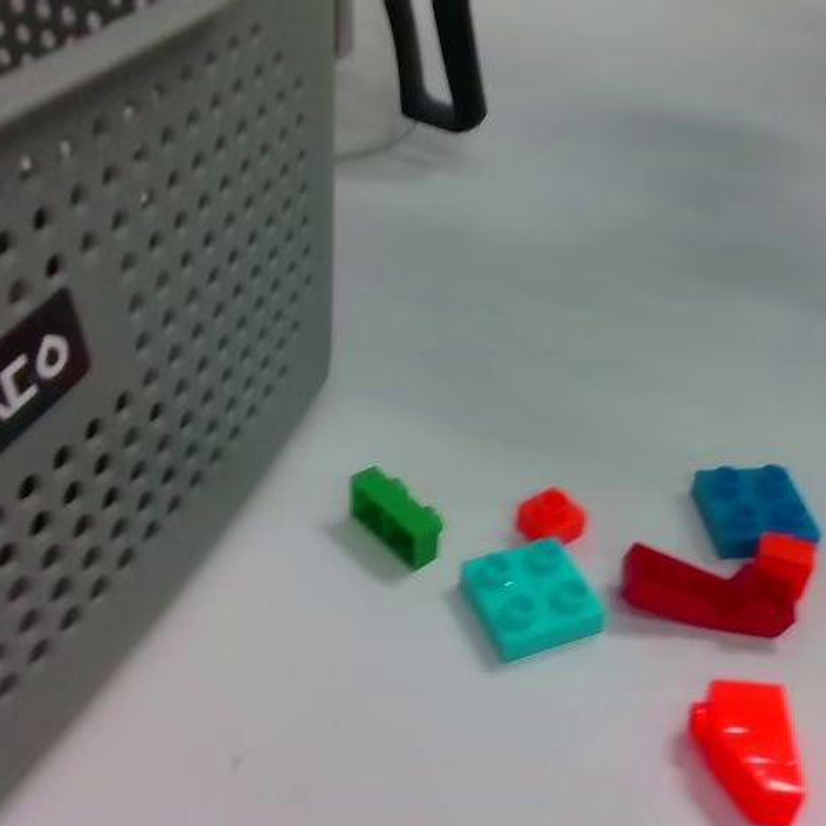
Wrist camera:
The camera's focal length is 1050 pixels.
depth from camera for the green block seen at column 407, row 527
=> 31 cm.
